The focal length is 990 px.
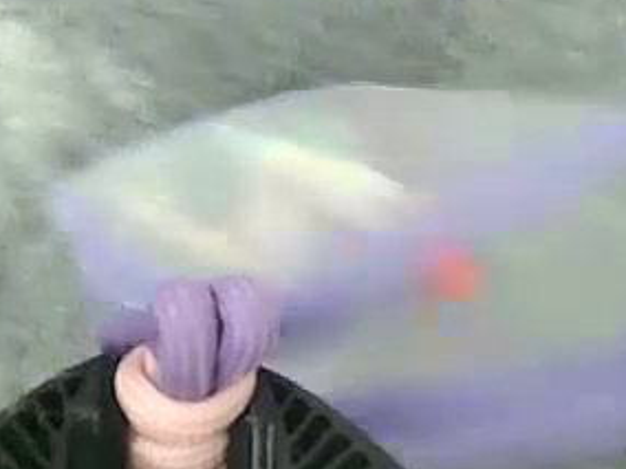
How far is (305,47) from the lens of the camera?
1.189ft

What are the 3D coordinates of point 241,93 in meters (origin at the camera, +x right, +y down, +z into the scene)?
(-0.025, -0.050, 0.351)

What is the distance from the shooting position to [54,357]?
30.7 centimetres

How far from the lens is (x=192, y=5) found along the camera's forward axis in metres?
0.36

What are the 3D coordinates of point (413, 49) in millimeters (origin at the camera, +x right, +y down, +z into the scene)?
(37, -68, 369)

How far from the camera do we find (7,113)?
1.095 ft

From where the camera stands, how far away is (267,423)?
118mm

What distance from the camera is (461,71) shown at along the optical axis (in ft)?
1.21

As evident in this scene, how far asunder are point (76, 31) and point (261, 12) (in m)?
0.07

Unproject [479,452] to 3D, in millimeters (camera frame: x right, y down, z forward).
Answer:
(53, 69, 320)

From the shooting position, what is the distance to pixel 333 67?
1.185 feet

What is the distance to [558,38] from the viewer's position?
0.38 metres

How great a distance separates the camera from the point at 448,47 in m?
0.37
